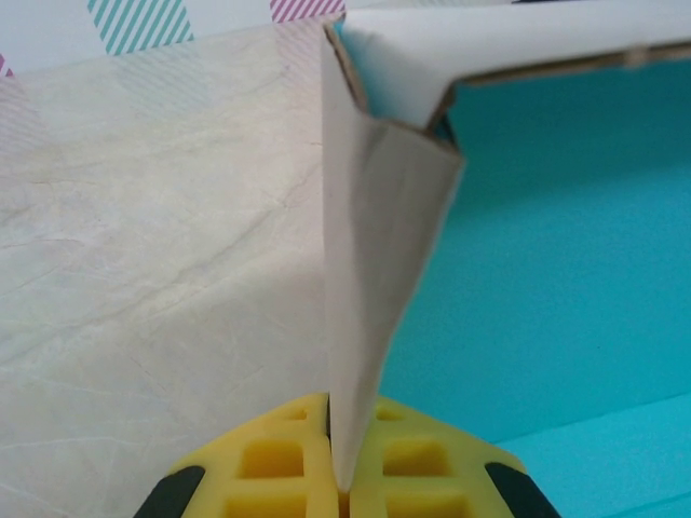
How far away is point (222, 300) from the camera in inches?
8.07

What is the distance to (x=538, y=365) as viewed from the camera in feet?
0.420

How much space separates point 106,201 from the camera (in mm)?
263

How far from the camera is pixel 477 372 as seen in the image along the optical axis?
0.122 m

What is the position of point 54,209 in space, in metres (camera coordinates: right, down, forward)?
(-0.177, -0.031, 0.261)

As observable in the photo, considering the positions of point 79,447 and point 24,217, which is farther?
point 24,217

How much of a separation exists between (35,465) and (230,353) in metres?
0.080

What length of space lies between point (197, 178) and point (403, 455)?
246 millimetres

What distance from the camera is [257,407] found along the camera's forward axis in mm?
167

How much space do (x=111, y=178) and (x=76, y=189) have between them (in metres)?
0.023

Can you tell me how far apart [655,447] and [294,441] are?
0.146 meters

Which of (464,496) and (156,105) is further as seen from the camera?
(156,105)

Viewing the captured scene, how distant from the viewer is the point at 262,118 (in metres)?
0.325

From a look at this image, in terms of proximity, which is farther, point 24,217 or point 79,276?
point 24,217

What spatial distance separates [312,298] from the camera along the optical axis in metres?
0.204

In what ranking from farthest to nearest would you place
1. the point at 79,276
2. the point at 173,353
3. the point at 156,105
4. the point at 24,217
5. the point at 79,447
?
the point at 156,105 > the point at 24,217 > the point at 79,276 > the point at 173,353 > the point at 79,447

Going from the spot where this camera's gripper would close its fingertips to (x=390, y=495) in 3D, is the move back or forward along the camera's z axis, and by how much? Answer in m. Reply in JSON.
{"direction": "back", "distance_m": 0.037}

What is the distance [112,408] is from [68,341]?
0.151ft

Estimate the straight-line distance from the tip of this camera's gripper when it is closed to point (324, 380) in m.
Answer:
0.083

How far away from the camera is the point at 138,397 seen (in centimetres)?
17.2

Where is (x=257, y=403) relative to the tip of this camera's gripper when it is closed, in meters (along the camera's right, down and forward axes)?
(-0.033, 0.022, 0.076)

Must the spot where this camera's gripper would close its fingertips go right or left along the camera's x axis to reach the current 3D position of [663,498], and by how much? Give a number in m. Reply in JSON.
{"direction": "right", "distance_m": 0.104}

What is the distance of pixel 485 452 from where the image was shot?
0.065 meters

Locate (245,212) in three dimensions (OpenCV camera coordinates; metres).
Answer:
(-0.055, -0.028, 0.250)

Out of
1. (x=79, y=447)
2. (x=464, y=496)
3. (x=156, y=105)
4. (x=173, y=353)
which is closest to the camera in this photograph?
(x=464, y=496)

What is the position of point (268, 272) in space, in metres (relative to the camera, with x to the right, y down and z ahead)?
(-0.036, 0.006, 0.216)

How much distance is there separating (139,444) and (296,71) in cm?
32.8
